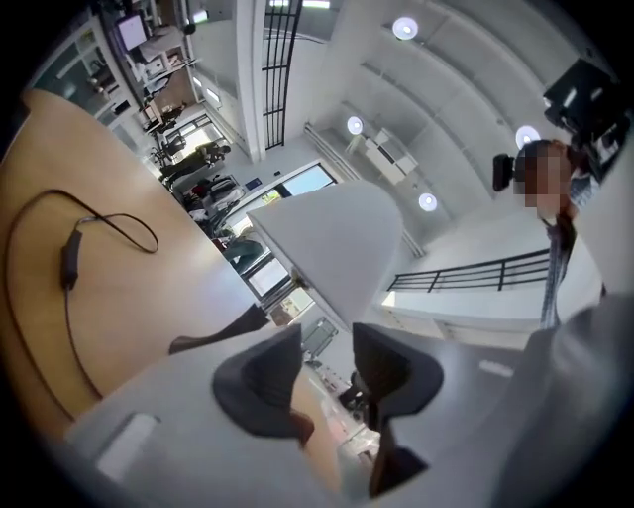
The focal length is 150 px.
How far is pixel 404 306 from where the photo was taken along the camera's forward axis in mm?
2756

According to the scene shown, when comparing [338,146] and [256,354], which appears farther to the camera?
[338,146]

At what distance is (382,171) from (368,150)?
0.764 metres

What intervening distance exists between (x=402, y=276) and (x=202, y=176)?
6.146 metres

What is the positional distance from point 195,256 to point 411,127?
4811mm

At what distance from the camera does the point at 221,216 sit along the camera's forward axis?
3197mm

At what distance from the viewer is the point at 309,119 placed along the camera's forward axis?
3.795 metres

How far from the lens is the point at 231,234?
351.5cm

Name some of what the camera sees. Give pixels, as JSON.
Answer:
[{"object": "shade", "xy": [332, 249]}]

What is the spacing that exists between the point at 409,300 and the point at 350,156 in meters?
4.483

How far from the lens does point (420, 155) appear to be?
10.182ft

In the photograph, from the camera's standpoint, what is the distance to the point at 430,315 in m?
2.156

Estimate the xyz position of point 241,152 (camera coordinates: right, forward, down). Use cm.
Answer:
(-244.3, 366.2, -304.2)

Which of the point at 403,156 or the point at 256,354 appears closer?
the point at 256,354

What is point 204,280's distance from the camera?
1.190 feet

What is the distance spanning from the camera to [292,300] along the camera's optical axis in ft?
12.021

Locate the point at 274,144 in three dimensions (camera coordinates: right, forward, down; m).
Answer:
(-1.485, 3.953, -3.416)
